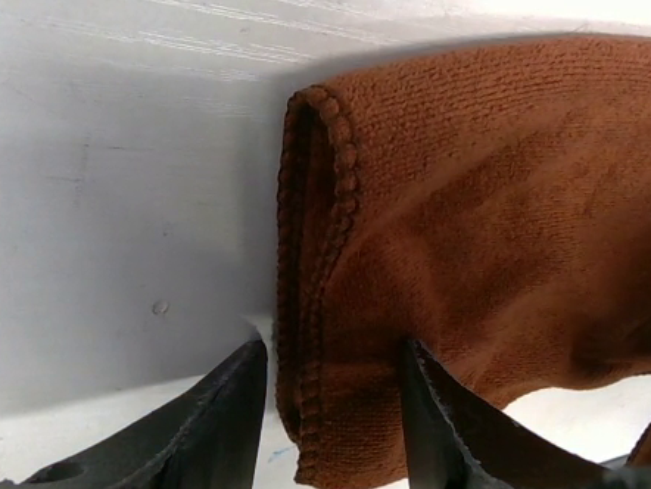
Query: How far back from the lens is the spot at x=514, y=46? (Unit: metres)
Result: Looks like 0.114 metres.
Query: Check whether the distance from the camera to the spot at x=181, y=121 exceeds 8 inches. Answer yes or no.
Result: No.
